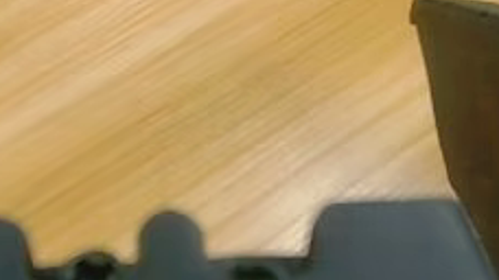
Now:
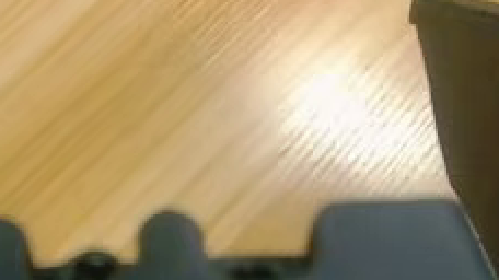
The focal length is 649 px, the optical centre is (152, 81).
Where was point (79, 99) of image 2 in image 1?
[178, 101]
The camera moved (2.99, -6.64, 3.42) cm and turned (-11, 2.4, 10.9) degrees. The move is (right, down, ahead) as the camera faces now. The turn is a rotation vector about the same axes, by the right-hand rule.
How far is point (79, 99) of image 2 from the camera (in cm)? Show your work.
In image 1: (178, 101)
Lens distortion: small
Without the rotation = (178, 101) rotated by (11, -2.4, -10.9) degrees = (142, -27)
Disparity in y = -27 − 99 = -126 px
Pixels from centre = -27 − 81 = -108 px
Depth = (focal length × move down − pixels from centre × move ahead) ÷ disparity = (649 × (-6.64) − (-108) × 3.42) ÷ (-126) = (-4309.36 − (-369.36)) ÷ (-126) = -3940 ÷ (-126) = 31.3 cm
